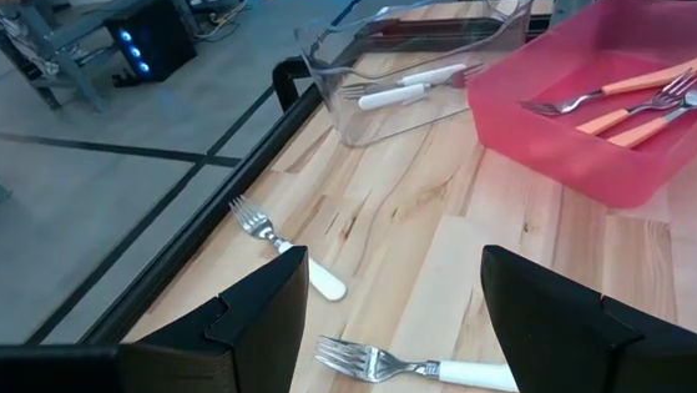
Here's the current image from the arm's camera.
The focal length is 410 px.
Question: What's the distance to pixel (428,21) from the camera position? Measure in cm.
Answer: approximately 63.8 cm

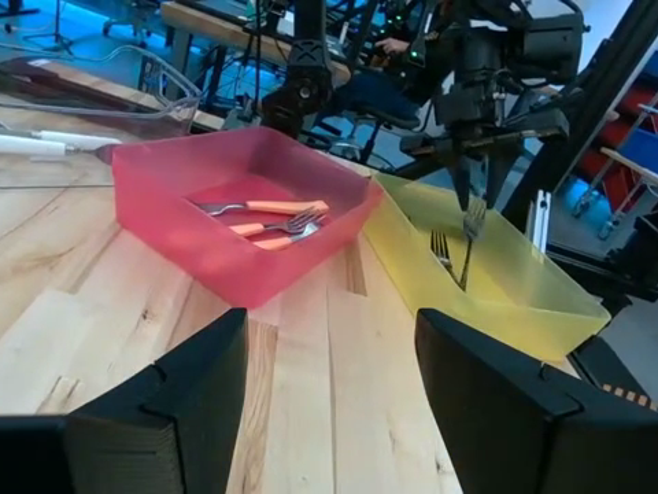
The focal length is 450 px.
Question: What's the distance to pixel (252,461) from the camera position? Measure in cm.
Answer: approximately 25.1 cm

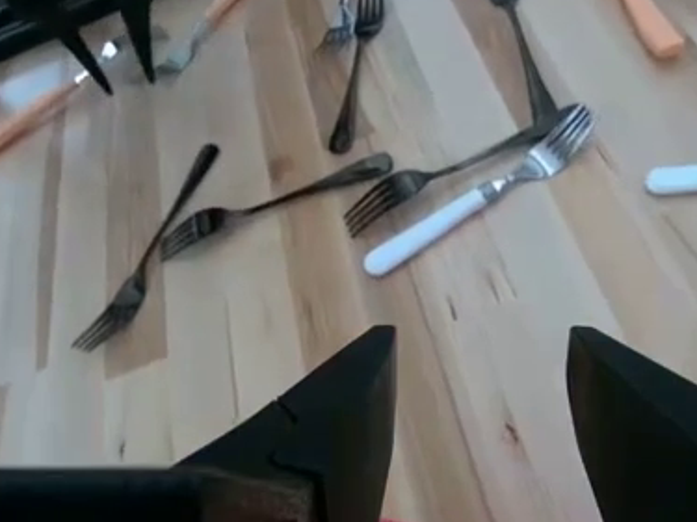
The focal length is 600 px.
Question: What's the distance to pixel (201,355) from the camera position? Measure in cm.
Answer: approximately 39.5 cm

